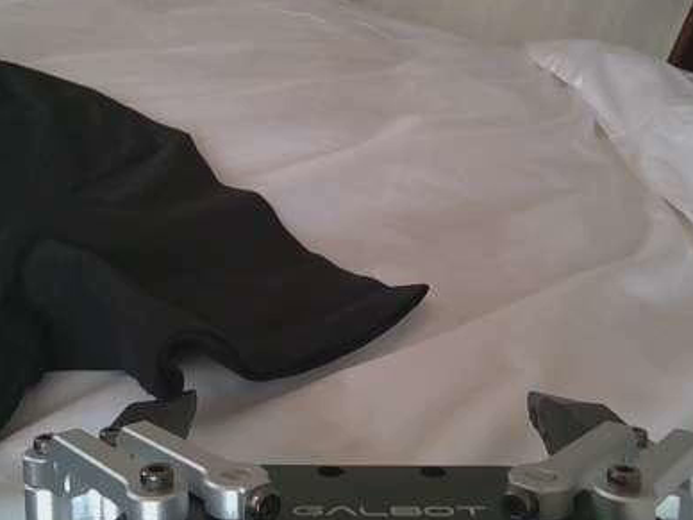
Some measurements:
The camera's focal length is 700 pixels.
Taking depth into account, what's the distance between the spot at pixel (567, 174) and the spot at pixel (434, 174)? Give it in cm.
They're about 16.3 cm apart.

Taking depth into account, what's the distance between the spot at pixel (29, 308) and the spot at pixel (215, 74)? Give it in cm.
They're about 38.5 cm apart.

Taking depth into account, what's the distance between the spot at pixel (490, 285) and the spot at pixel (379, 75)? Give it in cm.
They're about 42.9 cm apart.

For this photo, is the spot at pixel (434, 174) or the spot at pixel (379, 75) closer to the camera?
The spot at pixel (434, 174) is closer to the camera.

